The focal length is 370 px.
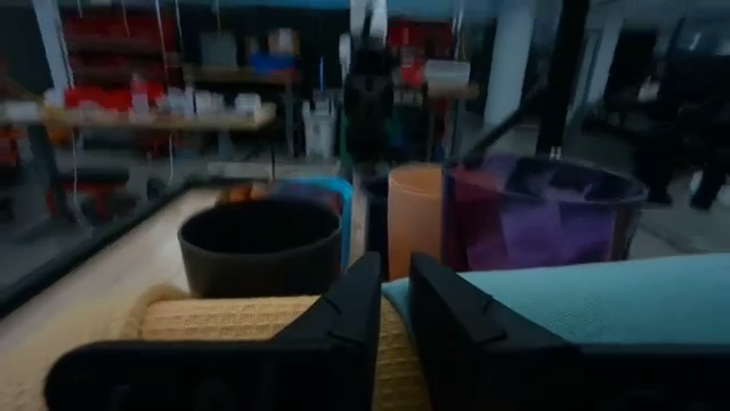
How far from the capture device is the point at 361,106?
540mm

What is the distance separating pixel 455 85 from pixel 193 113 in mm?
1691

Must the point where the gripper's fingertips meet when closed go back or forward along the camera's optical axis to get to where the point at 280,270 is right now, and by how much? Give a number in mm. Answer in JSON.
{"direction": "forward", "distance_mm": 47}

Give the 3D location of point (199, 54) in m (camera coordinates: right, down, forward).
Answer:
(-2.015, -1.849, 4.388)

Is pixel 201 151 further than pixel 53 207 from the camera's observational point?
Yes

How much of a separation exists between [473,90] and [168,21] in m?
3.861

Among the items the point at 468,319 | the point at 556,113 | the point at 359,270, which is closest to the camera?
the point at 468,319

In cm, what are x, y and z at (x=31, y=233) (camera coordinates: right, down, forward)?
(-220.9, 16.2, 240.3)

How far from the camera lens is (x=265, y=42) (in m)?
4.600

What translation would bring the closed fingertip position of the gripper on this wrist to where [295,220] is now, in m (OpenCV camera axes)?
(-0.052, -0.012, 0.109)

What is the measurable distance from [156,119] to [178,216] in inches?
73.52

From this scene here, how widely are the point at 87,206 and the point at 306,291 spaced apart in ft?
10.721

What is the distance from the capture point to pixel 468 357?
6.5cm

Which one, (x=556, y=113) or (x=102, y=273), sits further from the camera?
(x=556, y=113)

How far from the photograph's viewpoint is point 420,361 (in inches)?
3.71

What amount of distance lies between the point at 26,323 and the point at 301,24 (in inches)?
192.76

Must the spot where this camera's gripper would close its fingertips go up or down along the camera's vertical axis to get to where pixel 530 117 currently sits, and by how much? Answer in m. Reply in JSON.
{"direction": "up", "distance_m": 0.199}

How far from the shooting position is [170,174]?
11.413 feet

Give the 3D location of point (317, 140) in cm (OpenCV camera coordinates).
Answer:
(-61.5, -83.8, 457.1)

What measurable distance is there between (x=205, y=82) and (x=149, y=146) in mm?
1087

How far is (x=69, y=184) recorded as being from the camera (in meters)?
2.529

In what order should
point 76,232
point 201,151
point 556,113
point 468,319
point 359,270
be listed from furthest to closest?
point 201,151 → point 76,232 → point 556,113 → point 359,270 → point 468,319

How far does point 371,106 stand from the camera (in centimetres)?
53.5

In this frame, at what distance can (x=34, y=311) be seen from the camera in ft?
1.214

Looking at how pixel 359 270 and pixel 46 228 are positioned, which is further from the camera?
pixel 46 228

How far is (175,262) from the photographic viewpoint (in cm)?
47.3

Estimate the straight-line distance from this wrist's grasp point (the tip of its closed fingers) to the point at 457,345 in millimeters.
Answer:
41
